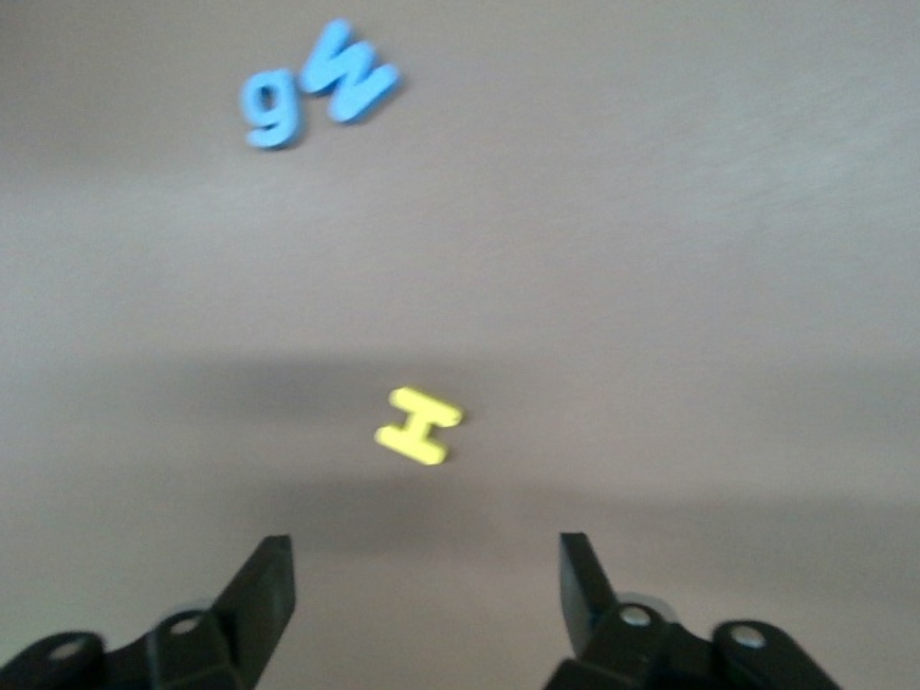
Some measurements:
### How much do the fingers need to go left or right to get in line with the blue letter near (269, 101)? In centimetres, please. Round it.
8 cm left.

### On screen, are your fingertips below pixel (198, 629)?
No.

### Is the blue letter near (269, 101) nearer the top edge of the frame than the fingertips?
Yes.

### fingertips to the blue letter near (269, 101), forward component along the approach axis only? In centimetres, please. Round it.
About 11 cm.

